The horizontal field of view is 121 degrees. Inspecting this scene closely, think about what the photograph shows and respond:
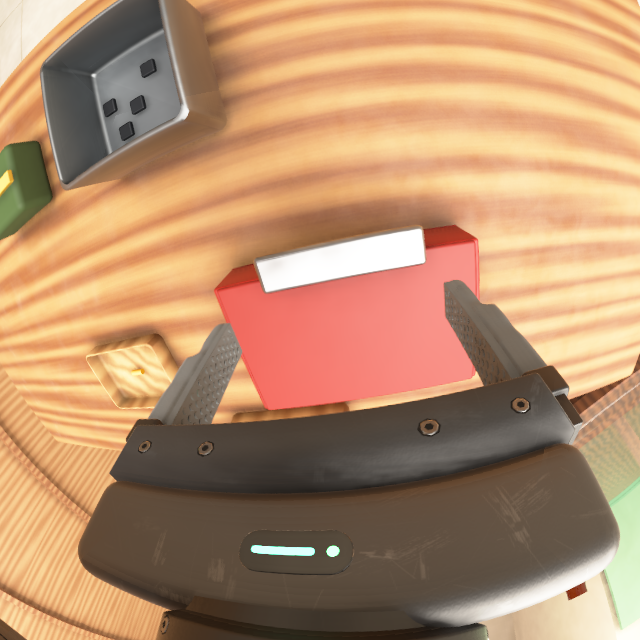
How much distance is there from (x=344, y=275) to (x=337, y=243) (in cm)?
2.3

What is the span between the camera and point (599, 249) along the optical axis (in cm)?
24.2

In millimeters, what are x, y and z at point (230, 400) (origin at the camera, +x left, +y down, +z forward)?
(118, 106, 378)

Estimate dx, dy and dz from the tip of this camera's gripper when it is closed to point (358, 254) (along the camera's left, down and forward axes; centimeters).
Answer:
(-1.7, -4.3, 4.5)

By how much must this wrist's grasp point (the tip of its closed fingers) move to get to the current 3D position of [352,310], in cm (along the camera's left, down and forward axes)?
(-1.7, -0.7, 8.6)

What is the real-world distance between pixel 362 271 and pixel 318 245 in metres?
0.04

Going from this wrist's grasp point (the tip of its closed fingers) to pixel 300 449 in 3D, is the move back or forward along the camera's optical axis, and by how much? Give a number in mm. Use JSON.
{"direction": "back", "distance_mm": 94}

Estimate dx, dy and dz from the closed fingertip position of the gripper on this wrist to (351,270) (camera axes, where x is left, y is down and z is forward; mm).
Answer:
(-13, -33, 51)

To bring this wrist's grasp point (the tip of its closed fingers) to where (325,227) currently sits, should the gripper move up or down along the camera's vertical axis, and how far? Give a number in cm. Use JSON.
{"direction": "up", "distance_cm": 8.3}

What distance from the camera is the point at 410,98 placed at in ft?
0.66

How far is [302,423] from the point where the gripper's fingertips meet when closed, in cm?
9.1

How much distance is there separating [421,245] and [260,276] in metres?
0.11

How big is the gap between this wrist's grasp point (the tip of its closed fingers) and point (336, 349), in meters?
0.11

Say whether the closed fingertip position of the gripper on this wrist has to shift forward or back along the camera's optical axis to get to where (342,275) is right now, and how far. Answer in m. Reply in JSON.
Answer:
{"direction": "forward", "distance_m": 0.053}

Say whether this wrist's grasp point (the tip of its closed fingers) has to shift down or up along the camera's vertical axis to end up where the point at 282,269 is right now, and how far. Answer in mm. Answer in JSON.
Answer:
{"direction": "up", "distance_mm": 35}

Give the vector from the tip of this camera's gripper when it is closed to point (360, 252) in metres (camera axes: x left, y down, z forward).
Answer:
(-0.019, -0.045, 0.044)

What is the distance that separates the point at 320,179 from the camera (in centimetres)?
24.3

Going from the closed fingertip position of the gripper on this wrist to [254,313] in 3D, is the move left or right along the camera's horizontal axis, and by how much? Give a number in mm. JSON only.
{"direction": "left", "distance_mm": 62}

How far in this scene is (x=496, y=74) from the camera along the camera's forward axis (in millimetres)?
176

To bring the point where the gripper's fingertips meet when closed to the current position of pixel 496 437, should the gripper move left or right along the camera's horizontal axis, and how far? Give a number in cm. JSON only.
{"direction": "right", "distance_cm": 2.5}
